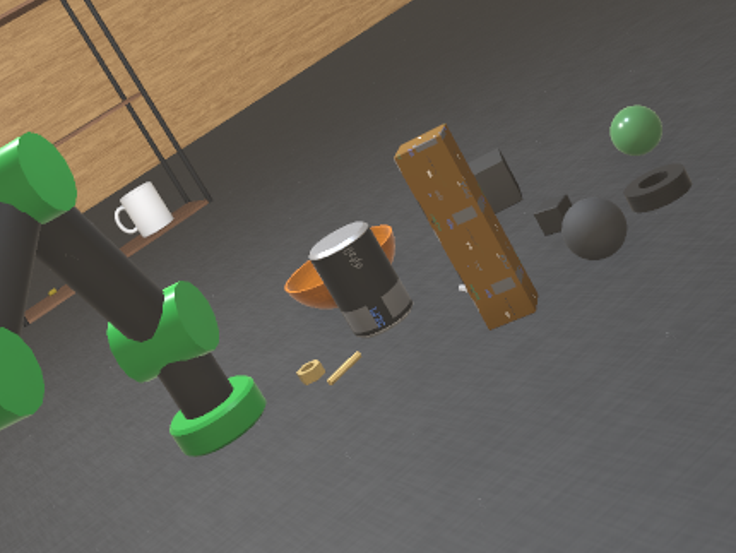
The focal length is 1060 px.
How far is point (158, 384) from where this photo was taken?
1.430 meters

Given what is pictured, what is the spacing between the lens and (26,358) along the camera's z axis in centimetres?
89.0

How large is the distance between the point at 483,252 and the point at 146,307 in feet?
1.109

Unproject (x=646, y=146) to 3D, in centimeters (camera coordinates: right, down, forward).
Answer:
(31.0, -14.5, 121.2)

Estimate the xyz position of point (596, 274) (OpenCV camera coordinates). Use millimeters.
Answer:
(211, -2, 1000)

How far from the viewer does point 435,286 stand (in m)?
1.201

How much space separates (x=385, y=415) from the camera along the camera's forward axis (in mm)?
961

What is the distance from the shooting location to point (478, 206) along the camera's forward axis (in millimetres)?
962

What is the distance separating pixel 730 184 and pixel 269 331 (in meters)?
0.608

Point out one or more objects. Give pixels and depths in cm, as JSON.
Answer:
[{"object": "ball", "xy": [594, 228], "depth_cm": 99.0}, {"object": "box", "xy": [466, 226], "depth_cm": 97.2}]

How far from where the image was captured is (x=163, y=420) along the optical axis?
1279mm

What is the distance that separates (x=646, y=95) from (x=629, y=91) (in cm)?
6.3

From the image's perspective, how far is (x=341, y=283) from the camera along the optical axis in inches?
44.72

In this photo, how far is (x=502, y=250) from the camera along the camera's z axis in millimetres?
975

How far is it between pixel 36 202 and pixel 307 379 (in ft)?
1.159
